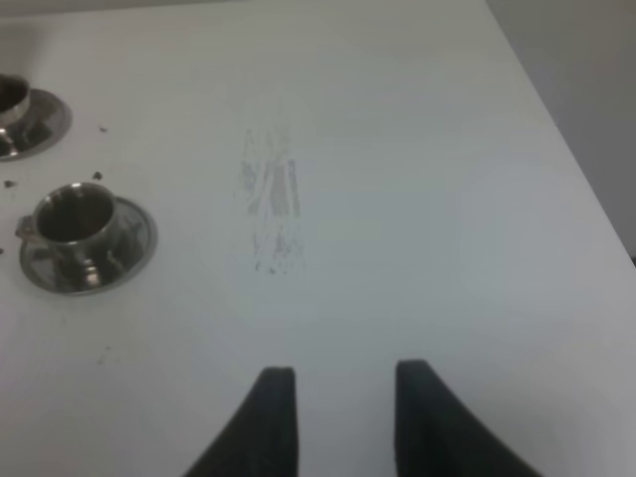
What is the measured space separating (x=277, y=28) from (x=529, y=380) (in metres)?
0.460

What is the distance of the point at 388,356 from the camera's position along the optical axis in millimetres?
409

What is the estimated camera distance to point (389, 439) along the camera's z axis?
1.222ft

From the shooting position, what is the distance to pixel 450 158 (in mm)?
536

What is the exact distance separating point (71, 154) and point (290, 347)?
0.276 meters

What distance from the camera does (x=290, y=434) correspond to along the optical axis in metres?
0.104

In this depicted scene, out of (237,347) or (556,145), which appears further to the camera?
(556,145)

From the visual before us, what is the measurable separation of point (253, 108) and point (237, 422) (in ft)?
1.676

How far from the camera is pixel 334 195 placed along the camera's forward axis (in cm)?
50.5

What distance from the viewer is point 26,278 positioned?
0.445m

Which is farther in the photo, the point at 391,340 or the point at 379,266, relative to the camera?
the point at 379,266

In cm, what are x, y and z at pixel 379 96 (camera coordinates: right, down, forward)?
(6.2, -14.3, 59.0)

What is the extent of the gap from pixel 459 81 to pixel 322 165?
0.185 meters

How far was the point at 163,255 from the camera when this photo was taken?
461mm

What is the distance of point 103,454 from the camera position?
1.192ft

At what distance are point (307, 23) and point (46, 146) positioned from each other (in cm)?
31.1

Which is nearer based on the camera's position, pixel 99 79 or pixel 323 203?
pixel 323 203

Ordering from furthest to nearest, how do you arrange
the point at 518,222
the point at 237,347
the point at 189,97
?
the point at 189,97 > the point at 518,222 > the point at 237,347

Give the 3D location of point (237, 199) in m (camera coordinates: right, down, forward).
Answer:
(-0.066, -0.036, 0.501)

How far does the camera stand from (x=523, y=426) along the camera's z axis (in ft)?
1.244

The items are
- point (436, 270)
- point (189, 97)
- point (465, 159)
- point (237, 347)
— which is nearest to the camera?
point (237, 347)

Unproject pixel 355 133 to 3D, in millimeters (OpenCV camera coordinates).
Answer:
(37, -101, 556)

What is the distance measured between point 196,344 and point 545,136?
366 mm
